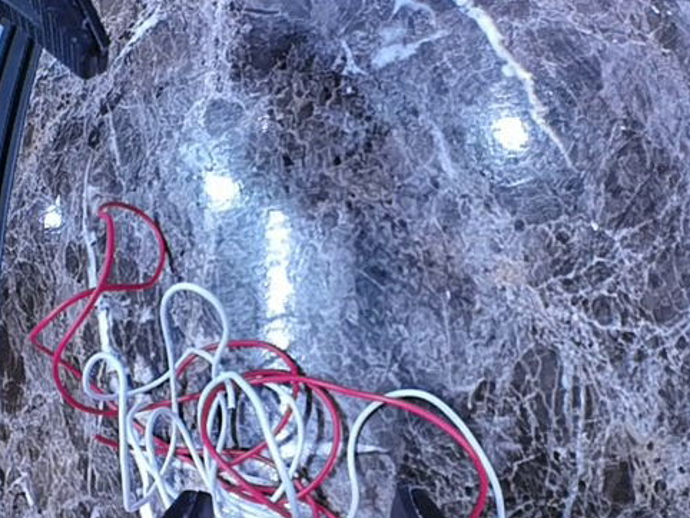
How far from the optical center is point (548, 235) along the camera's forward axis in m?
0.13

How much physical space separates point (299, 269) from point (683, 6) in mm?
161

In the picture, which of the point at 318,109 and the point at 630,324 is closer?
the point at 630,324

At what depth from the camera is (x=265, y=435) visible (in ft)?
0.45

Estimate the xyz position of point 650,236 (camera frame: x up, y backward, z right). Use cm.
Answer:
(0.6, -11.9, 8.5)

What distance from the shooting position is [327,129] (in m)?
0.16

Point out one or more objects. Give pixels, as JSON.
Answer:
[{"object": "cables", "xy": [228, 421]}]

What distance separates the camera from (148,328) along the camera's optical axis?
16.1 centimetres

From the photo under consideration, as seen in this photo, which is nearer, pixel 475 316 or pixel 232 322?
pixel 475 316

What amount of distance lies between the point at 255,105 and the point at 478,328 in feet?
0.35

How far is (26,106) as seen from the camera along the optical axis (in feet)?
0.71

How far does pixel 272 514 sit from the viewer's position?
13.3cm

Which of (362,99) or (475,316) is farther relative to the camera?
(362,99)

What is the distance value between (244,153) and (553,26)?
4.48 inches

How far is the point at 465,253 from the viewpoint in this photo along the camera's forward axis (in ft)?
0.44

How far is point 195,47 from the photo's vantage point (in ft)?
0.60

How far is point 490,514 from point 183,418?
0.10m

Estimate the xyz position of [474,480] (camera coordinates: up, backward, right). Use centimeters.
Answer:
(-5.9, -12.0, 3.6)
